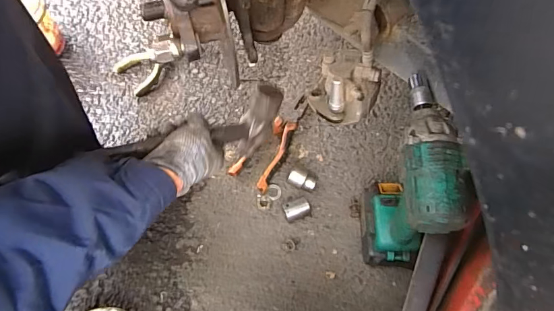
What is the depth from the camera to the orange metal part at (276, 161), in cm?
62.3
